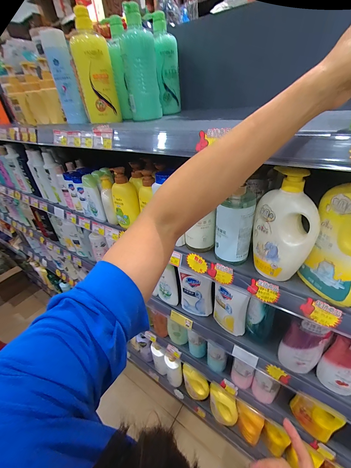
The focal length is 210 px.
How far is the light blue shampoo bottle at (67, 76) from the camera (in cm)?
55.7
